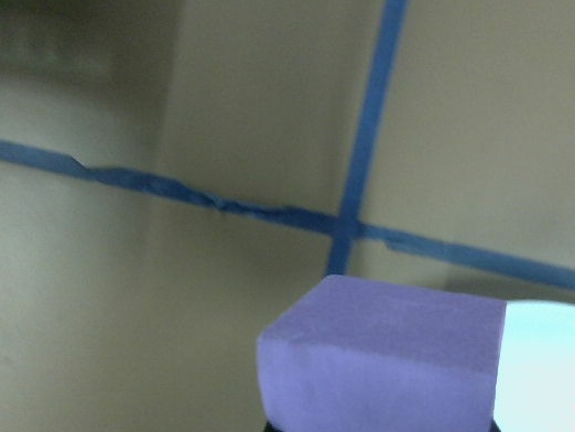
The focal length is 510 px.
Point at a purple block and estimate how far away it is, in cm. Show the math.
Location: (378, 370)
Edges: (261, 387), (491, 415)
Size in pixels = √((491 − 261)² + (415 − 387)²) = 232 px
Actual size ≈ 5.7 cm
Distance = focal length × actual size ÷ size in pixels = 510 × 5.7 ÷ 232 = 12.5 cm
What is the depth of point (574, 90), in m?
0.230
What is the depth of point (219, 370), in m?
0.262
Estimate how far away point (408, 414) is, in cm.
12.4
